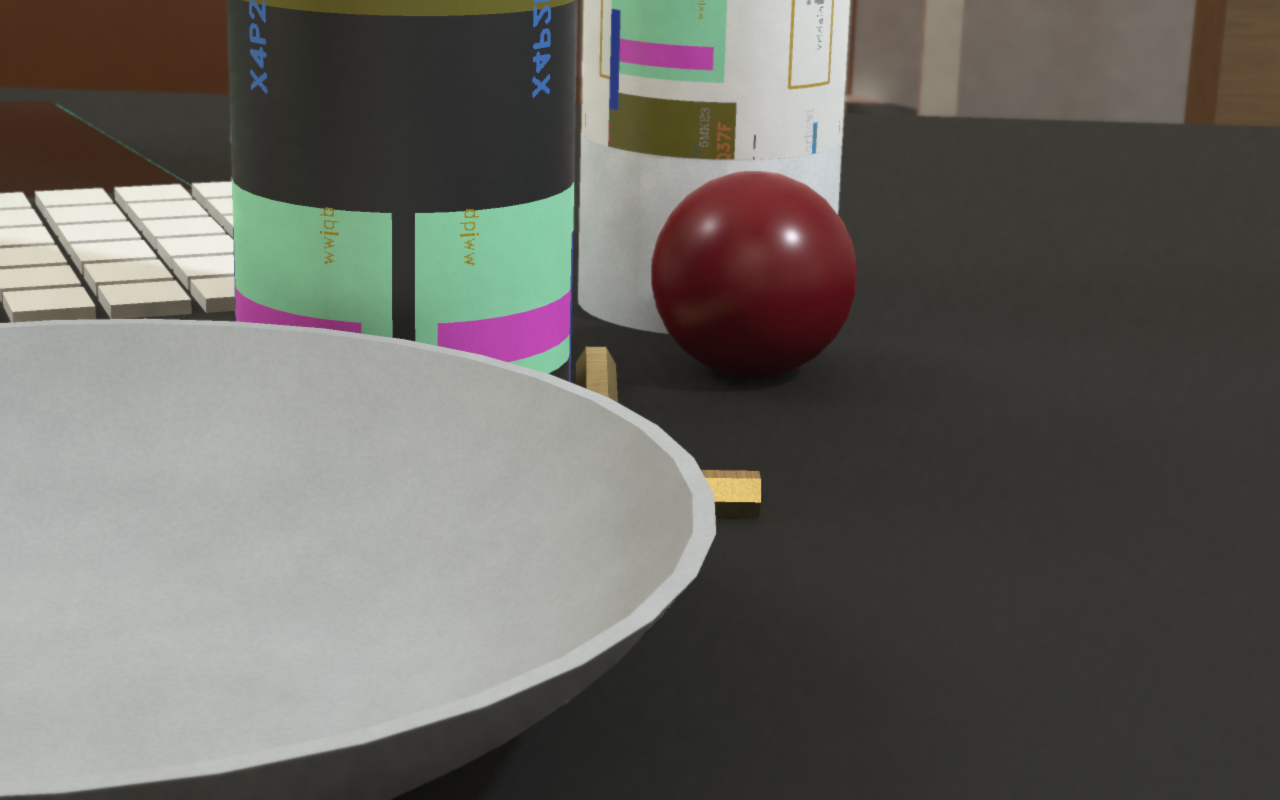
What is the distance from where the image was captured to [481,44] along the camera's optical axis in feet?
1.247

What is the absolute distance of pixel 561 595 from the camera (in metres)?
0.319

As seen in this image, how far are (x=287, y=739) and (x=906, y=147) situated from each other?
1.533 ft

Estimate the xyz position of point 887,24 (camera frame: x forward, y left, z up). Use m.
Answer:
(4.860, -0.531, 0.805)

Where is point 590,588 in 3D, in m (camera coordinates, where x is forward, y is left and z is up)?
(0.315, 0.007, -0.026)

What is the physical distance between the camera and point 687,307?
0.457 meters

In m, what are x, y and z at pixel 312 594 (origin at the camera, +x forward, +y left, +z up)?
(0.344, 0.050, -0.030)

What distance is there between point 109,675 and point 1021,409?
21.2cm

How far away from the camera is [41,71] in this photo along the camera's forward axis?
3810 millimetres

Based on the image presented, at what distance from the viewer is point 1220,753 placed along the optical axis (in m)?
0.309

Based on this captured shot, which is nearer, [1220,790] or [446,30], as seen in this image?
[1220,790]

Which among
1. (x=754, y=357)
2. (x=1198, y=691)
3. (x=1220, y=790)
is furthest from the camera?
(x=754, y=357)

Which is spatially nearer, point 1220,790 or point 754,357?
point 1220,790

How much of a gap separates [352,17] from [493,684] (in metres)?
0.127

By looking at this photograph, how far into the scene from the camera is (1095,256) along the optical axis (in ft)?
1.933

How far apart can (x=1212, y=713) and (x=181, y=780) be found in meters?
0.160

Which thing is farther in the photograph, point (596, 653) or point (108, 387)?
point (108, 387)

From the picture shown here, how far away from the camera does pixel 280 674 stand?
1.037 ft

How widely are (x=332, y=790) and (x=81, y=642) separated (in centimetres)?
9.8

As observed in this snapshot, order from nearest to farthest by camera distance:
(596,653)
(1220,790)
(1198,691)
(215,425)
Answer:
(596,653), (1220,790), (1198,691), (215,425)

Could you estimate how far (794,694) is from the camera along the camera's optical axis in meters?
0.324

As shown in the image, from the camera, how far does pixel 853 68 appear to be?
16.289 ft

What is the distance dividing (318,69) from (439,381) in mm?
57
